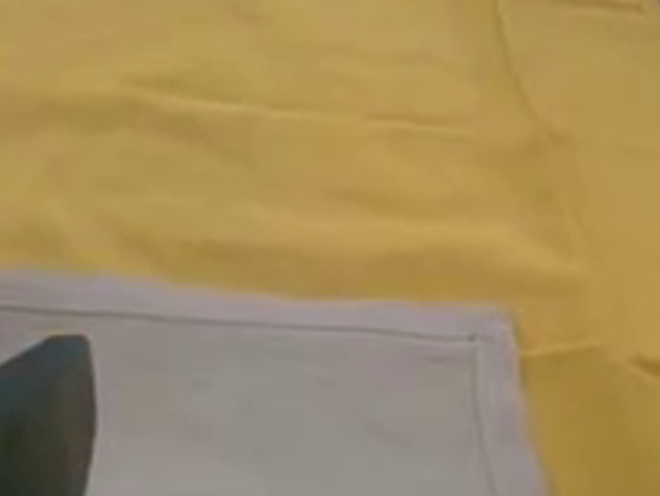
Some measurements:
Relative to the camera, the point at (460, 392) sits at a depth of two hundred eighty-six millimetres.
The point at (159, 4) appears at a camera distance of four hundred twenty millimetres.
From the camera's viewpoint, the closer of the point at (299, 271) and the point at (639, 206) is the point at (299, 271).
